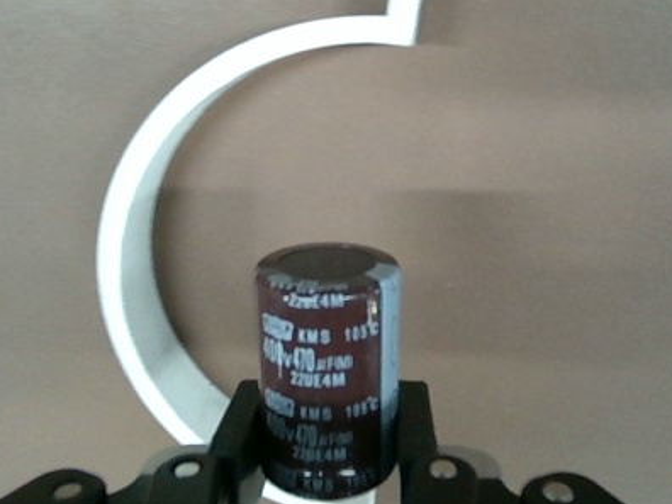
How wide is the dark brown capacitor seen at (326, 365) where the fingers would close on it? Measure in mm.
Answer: 27 millimetres
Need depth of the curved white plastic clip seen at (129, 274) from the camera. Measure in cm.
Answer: 20.4 centimetres
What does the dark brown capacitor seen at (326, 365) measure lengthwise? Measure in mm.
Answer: 50 millimetres
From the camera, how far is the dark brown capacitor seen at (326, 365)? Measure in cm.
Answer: 12.3 centimetres
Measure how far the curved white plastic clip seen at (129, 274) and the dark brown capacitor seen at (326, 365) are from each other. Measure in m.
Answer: 0.106 metres
